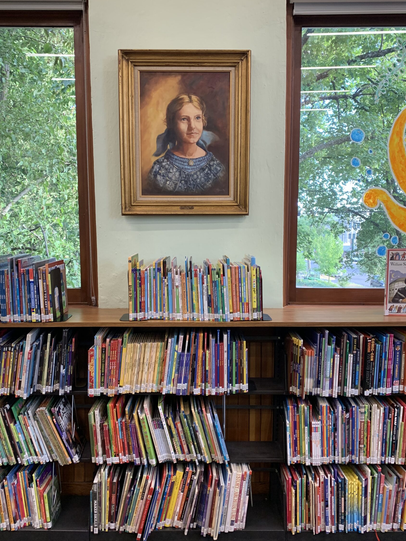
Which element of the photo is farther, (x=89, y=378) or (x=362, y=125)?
(x=362, y=125)

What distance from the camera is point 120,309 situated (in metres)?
1.99

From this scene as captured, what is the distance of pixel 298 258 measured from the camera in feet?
7.14

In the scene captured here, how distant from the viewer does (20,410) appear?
70.1 inches

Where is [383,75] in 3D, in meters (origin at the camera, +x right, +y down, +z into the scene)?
(1.02, -1.10, 2.09)

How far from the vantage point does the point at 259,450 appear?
6.23 ft

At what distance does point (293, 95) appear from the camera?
6.84ft

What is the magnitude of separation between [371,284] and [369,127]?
90cm

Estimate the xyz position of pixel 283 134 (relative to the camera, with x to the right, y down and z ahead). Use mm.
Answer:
(433, -733, 1990)

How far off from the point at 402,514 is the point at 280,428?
703mm

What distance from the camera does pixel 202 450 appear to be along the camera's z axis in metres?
1.78

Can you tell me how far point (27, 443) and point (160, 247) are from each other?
3.89ft

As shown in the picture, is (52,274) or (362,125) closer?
(52,274)

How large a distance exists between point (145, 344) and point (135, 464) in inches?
24.3

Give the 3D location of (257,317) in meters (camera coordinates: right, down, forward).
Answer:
(0.26, 0.22, 1.74)

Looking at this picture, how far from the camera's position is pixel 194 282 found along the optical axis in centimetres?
171

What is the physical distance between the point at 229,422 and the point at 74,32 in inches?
91.7

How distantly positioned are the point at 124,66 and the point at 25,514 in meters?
2.32

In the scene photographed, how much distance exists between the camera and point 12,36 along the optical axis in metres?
2.01

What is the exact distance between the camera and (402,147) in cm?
212
